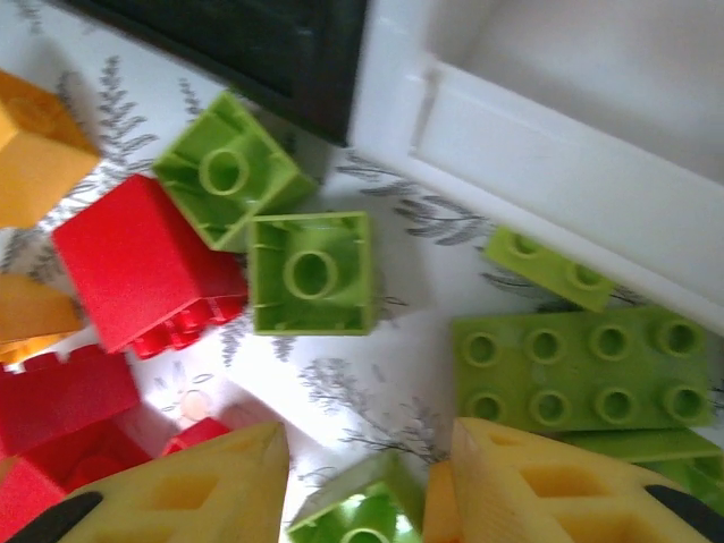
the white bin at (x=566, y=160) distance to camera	9 centimetres.
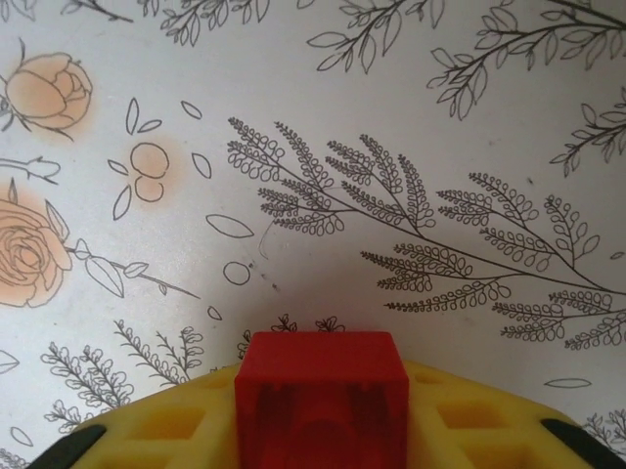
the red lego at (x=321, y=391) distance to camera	7 centimetres.
